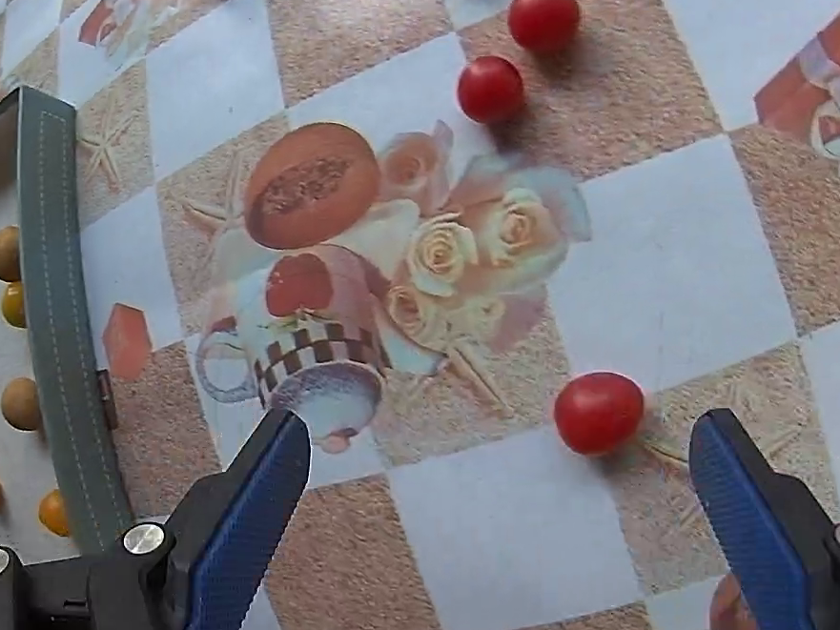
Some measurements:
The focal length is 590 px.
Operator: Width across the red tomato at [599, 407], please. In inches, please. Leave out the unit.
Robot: 0.9
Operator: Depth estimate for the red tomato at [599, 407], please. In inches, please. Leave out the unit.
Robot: 5.8
